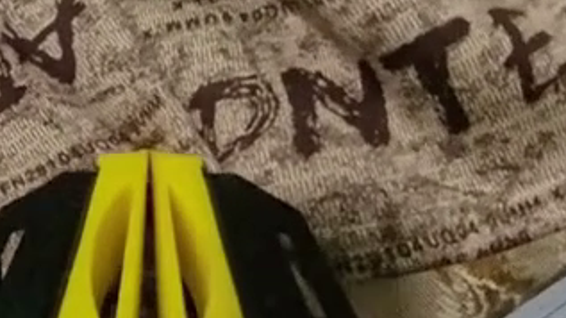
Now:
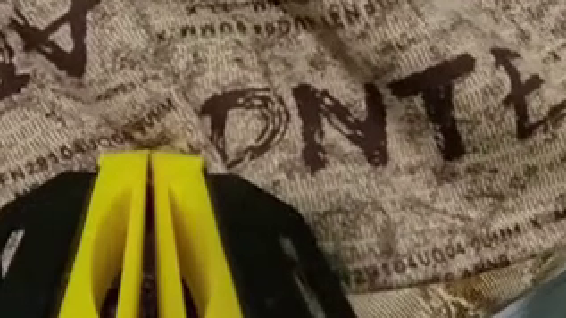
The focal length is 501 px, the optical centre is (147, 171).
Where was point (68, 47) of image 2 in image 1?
[57, 54]
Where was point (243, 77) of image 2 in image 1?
[228, 67]
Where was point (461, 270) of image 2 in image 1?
[475, 250]
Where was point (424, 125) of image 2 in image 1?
[422, 99]
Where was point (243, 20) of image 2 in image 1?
[229, 10]
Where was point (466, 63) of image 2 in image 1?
[460, 27]
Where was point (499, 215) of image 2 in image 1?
[515, 188]
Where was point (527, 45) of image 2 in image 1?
[535, 3]
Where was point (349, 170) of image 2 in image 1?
[345, 153]
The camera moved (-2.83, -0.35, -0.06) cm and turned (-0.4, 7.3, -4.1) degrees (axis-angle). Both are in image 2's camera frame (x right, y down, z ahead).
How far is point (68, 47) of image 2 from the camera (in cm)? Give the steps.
Same point in image 1: (57, 54)
Lens distortion: small
Without the rotation = (57, 54) rotated by (0.4, -7.3, 4.1) degrees = (-2, 38)
Parallax in x = -2 - 68 = -70 px
Pixels from centre = -2 - 147 = -149 px
Depth = (focal length · move right - pixels from centre · move ahead) / parallax = (501 · (-2.83) - (-149) · (-0.06)) / (-70) = (-1417.83 - 8.94) / (-70) = -1426.77 / (-70) = 20.4 cm
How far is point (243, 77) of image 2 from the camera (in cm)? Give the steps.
Same point in image 1: (228, 67)
Lens distortion: small
Without the rotation = (228, 67) rotated by (0.4, -7.3, 4.1) degrees = (171, 68)
Parallax in x = 171 - 243 = -72 px
Pixels from centre = 171 - 147 = 24 px
Depth = (focal length · move right - pixels from centre · move ahead) / parallax = (501 · (-2.83) - 24 · (-0.06)) / (-72) = (-1417.83 - (-1.44)) / (-72) = -1416.39 / (-72) = 19.7 cm
